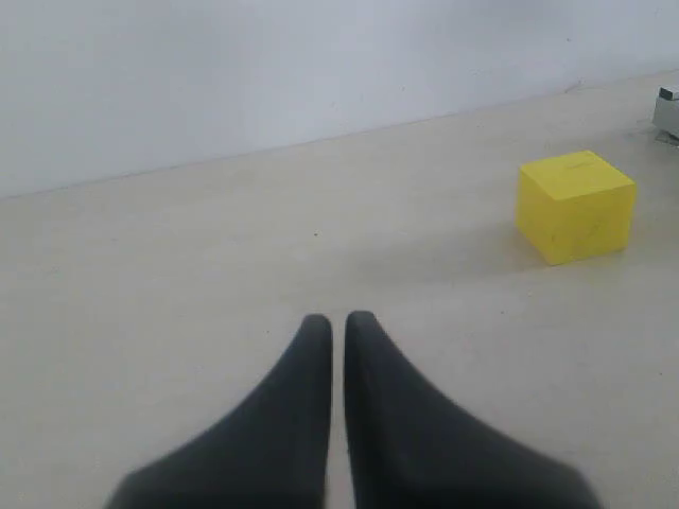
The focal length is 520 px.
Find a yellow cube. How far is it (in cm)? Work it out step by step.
Location: (574, 205)
Edge pixels: (516, 219), (635, 194)
Span in pixels = sqrt((635 - 516)**2 + (219 - 194)**2) = 122 px
Actual span ~ 9.0 cm
Distance = focal length * actual span / span in pixels = 520 * 9.0 / 122 = 38.4 cm
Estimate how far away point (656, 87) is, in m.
0.646
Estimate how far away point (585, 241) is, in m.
0.384
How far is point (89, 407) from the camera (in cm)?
34.2
